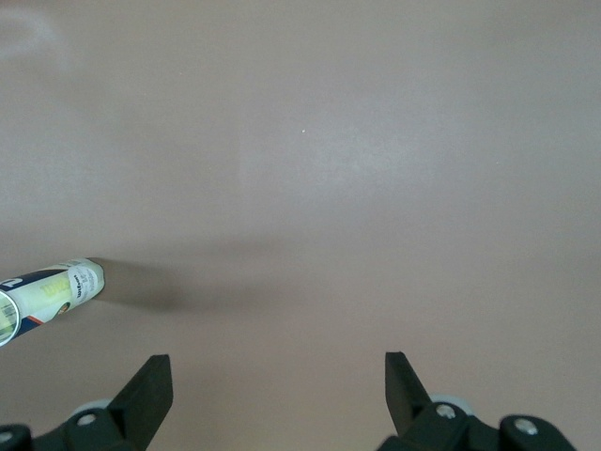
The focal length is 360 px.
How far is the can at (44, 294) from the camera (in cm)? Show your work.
Physical size ≈ 6.5 cm
Opposite edges: (33, 273), (56, 315)
Size in pixels = √((56 − 33)² + (315 − 273)²) = 48 px
Distance = focal length × physical size / size in pixels = 360 × 6.5 / 48 = 48.8 cm
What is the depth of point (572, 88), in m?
0.608
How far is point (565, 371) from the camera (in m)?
0.660
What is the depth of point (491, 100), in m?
0.609
